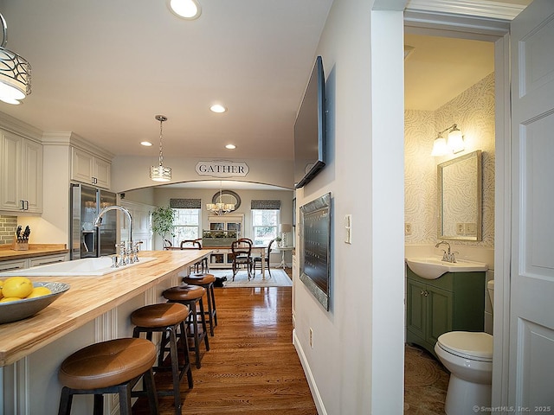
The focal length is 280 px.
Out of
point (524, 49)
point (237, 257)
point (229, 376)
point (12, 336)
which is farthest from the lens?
point (237, 257)

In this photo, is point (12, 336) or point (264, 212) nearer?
point (12, 336)

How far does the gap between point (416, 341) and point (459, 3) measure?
8.60 feet

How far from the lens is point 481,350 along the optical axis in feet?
5.08

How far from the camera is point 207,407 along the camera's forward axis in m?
1.87

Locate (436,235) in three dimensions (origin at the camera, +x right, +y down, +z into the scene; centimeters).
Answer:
(162, 28, 286)

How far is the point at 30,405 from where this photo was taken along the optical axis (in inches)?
41.4

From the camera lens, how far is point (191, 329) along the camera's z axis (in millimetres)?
3293

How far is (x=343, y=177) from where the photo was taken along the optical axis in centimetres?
135

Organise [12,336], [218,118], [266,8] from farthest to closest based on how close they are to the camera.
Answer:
[218,118] → [266,8] → [12,336]

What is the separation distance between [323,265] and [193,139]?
3.15 meters

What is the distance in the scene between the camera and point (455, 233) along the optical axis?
2613 millimetres

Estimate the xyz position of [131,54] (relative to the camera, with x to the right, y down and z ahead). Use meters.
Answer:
(-1.05, -1.10, 2.03)

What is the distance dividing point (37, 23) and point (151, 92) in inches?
37.9

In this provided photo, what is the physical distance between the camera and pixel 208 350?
2.75 metres

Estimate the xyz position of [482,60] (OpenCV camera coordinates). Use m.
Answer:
(1.52, -1.09, 2.09)

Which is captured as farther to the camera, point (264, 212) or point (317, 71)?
point (264, 212)

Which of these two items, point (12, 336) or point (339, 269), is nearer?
point (12, 336)

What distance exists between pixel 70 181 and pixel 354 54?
4.21 m

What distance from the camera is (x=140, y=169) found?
4.99m

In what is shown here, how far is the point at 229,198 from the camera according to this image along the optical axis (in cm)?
874

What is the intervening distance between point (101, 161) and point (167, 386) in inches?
154

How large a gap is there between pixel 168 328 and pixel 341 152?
147 centimetres
